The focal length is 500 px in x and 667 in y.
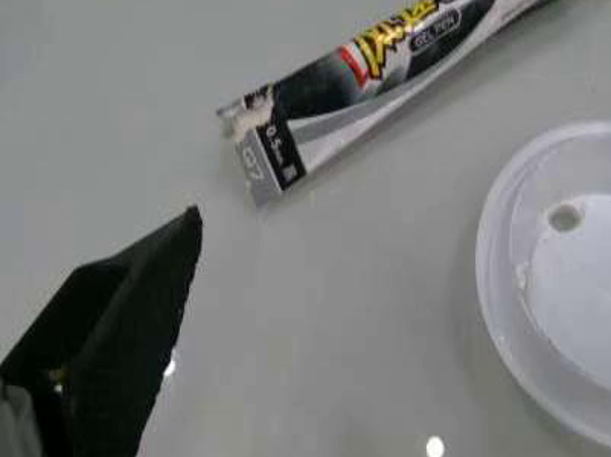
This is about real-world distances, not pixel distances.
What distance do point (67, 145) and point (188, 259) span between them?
192 mm

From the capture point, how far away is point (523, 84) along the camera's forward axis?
21.6 cm

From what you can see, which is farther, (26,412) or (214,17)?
(214,17)

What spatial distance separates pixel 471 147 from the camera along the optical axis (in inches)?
8.13

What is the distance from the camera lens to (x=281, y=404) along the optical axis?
0.578ft

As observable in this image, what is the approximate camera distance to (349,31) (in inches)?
10.29

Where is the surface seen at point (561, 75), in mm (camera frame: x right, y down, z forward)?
(117, -52, 212)

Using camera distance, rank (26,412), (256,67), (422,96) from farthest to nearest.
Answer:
1. (256,67)
2. (422,96)
3. (26,412)

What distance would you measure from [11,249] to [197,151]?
0.092m

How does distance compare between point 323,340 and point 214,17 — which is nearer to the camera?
point 323,340

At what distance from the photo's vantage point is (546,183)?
0.176 m

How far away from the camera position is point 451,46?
21.0cm

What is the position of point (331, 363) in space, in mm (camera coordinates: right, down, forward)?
(10, 36, 179)

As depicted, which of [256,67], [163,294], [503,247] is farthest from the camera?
[256,67]

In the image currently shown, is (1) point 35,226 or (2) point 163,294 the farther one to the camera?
(1) point 35,226

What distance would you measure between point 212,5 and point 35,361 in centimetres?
25.4

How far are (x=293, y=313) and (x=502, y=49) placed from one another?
13.9 cm

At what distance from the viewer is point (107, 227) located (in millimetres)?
237

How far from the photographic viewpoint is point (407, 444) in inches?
6.25

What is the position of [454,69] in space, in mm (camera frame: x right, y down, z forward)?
(72, -57, 230)

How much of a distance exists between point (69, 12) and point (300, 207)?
21.8 cm

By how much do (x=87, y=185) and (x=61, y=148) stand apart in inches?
1.25

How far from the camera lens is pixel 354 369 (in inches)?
6.89
